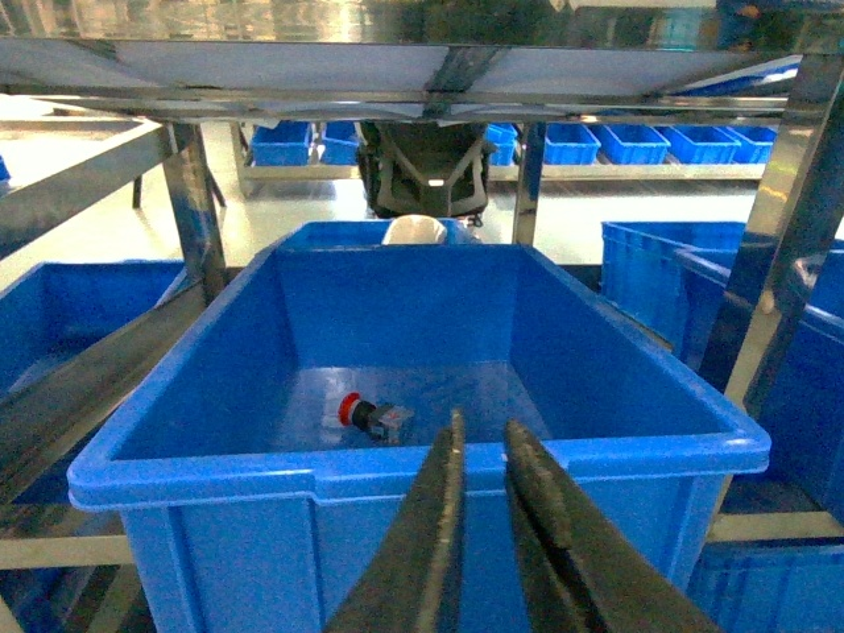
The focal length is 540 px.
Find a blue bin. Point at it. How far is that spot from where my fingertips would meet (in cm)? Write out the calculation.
Where the fingertips would meet: at (481, 450), depth: about 10.0 cm
Blue bin: at (256, 504), depth: about 25.3 cm
Ahead = object depth - fingertip depth = 25.3 - 10.0 = 15.3 cm
Right of the fingertips: about -9.4 cm
Down from the fingertips: about 6.1 cm
Straight-line distance = sqrt(ahead^2 + right^2 + down^2) = sqrt(15.3^2 + (-9.4)^2 + 6.1^2) = 19.0 cm
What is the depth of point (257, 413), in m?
0.550
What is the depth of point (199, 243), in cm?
105.3
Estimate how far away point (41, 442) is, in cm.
58.2
